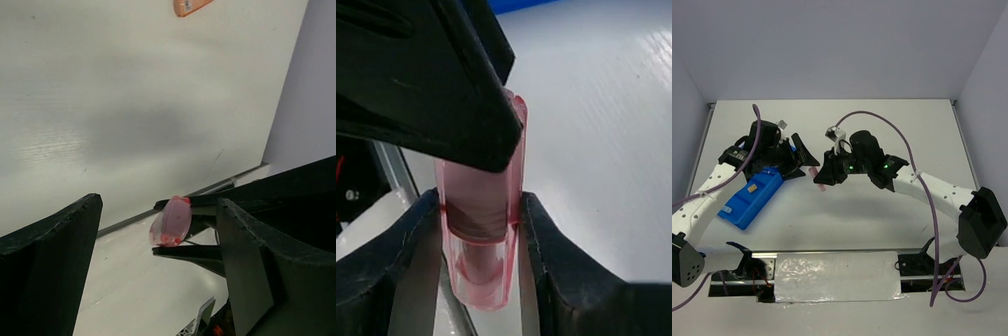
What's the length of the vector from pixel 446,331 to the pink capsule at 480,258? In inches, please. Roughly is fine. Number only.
10

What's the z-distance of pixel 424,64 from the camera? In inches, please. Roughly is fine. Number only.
4

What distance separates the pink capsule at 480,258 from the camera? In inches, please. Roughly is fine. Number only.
6

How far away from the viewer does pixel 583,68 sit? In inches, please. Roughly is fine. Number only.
14

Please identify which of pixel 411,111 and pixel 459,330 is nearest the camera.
pixel 411,111

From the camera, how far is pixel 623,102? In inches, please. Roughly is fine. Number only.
13

